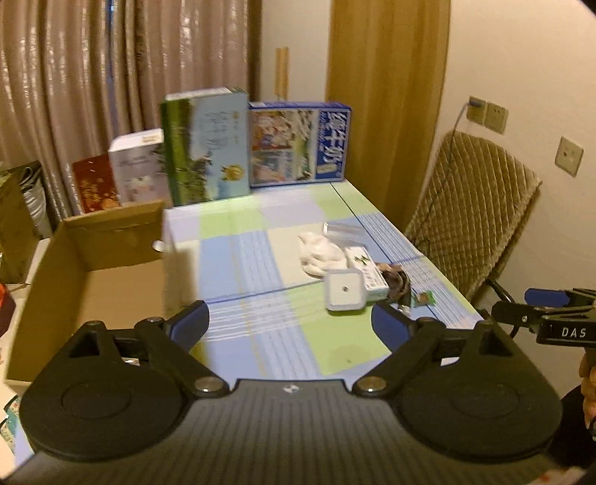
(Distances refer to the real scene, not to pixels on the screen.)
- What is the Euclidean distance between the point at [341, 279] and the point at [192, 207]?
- 0.426 m
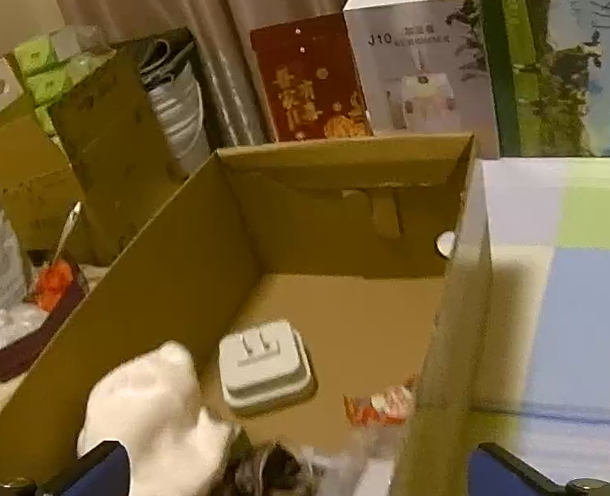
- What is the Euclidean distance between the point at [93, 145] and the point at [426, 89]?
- 0.824 m
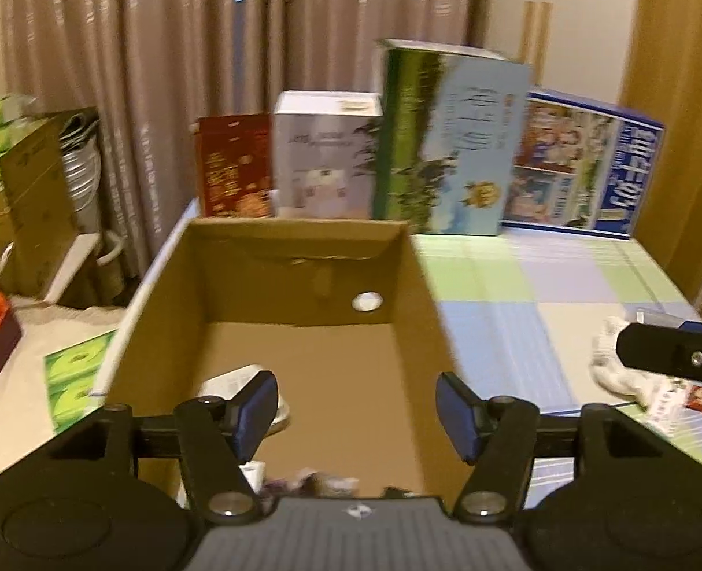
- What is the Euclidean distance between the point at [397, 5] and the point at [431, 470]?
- 1.390 m
